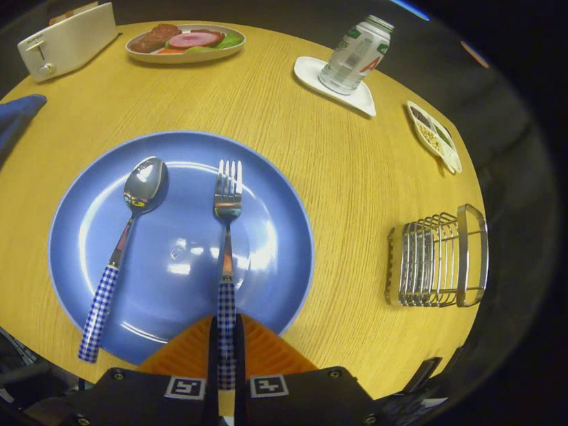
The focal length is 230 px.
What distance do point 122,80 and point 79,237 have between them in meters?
0.267

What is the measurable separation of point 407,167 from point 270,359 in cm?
32.9

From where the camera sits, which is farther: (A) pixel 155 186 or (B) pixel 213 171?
(B) pixel 213 171

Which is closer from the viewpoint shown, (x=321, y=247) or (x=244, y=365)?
(x=244, y=365)

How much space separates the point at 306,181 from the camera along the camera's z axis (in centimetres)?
22.2

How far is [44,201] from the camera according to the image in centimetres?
12.4

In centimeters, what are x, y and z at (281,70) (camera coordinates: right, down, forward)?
(1.5, -26.3, 29.7)

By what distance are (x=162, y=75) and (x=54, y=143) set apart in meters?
0.179

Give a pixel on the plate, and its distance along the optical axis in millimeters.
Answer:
(284,248), 178 millimeters

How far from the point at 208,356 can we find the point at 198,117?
242 mm

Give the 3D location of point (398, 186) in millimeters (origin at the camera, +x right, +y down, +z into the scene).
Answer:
(155, -41, 272)

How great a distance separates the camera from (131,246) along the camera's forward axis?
0.465 ft

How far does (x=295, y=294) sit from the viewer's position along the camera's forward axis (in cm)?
15.9

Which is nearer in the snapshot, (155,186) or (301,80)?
(155,186)

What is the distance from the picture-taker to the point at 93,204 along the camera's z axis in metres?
0.135

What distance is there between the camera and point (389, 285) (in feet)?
0.713

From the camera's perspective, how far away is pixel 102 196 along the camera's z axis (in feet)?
0.464

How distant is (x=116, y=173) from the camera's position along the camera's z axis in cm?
14.8
